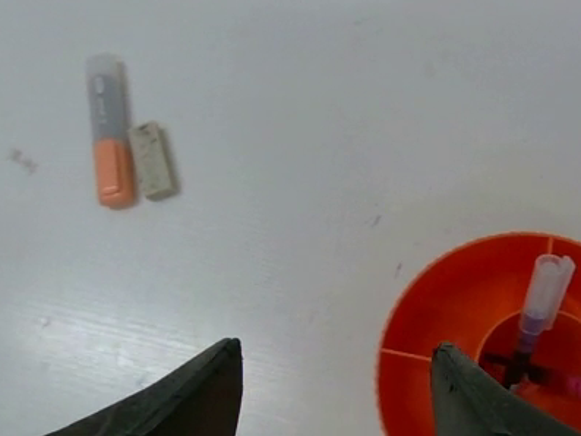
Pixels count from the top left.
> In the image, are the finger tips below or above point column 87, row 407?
above
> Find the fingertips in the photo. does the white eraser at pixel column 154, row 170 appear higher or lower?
higher
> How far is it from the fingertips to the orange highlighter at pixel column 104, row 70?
37.0 centimeters
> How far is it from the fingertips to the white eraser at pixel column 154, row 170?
29.8 centimeters
